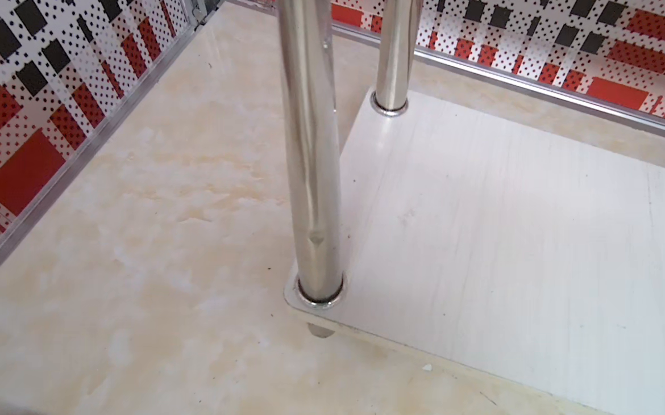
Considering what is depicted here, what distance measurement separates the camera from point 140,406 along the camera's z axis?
0.835ft

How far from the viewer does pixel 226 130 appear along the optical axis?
1.271 feet

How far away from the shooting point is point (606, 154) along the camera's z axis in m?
0.292

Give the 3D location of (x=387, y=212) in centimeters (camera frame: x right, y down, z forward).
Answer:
(4.0, 0.4, 26.0)

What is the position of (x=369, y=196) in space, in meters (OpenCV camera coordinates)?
(0.027, -0.006, 0.267)

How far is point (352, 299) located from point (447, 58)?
0.375 metres

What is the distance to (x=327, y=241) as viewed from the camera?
6.87 inches

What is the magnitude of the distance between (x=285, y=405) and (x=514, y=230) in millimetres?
194

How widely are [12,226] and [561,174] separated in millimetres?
478

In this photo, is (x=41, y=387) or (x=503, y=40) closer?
(x=41, y=387)

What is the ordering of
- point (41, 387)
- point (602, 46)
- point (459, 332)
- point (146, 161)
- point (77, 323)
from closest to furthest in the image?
point (459, 332), point (41, 387), point (77, 323), point (146, 161), point (602, 46)

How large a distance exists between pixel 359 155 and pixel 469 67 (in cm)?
28.3

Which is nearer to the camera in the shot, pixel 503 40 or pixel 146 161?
pixel 146 161

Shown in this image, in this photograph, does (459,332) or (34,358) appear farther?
(34,358)

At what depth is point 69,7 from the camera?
15.55 inches

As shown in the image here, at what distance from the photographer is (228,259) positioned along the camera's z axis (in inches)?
12.34

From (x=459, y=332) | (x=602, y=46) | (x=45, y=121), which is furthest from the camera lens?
(x=602, y=46)

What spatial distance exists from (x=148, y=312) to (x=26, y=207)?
0.638ft

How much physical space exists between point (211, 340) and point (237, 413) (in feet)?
0.171

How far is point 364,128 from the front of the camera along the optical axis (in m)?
0.302

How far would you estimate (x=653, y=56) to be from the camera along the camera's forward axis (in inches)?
16.44

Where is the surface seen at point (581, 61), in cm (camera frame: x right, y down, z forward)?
(30.3, -16.5, 45.1)

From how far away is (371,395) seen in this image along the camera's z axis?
256mm
